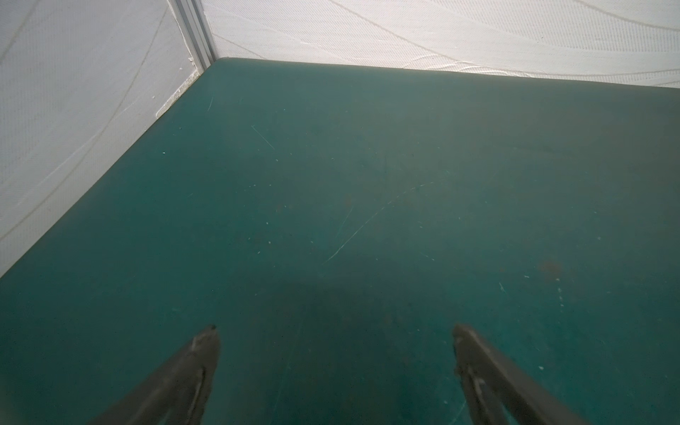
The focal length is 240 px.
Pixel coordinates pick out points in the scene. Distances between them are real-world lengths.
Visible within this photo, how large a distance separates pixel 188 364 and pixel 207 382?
1.7cm

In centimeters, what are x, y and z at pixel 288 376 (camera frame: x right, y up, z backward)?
(-2.8, -9.2, -13.9)

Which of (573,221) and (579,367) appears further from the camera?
(573,221)

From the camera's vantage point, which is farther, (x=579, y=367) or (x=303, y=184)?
(x=303, y=184)

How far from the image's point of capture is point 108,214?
21.6 centimetres

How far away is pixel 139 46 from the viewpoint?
0.299m

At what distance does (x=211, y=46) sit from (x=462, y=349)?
0.491m

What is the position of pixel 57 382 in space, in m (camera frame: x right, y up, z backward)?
(-0.165, -0.096, -0.140)

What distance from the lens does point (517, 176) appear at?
0.229m

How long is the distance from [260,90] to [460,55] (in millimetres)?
298

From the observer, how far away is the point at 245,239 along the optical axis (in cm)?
19.4

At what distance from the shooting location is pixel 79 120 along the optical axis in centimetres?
24.4

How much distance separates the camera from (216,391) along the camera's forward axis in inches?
5.35

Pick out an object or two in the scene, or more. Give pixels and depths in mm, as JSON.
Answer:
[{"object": "white walls", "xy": [92, 92], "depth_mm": 255}]

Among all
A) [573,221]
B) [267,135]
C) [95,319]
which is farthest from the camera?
[267,135]

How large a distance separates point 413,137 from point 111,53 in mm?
355

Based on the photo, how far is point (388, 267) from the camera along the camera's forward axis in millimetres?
177

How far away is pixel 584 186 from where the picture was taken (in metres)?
0.222
